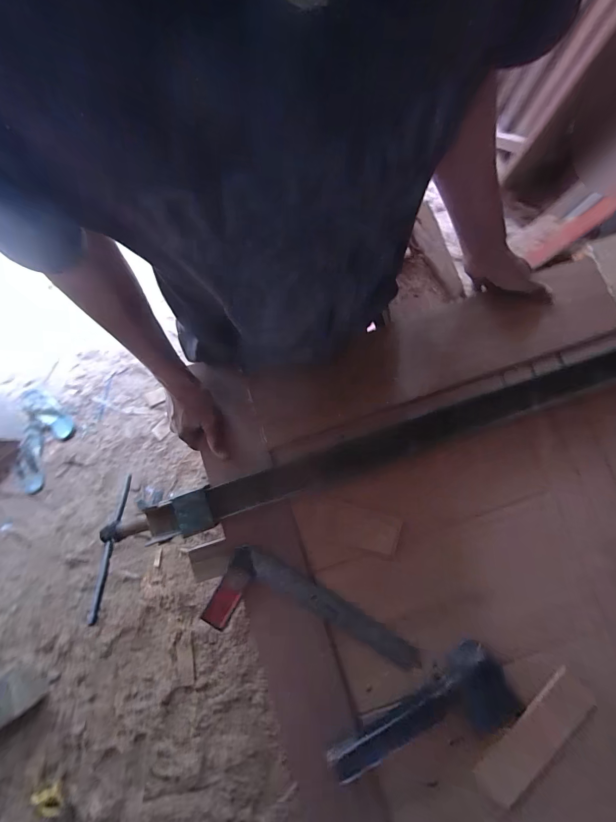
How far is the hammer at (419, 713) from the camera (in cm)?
44.6
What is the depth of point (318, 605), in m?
0.472
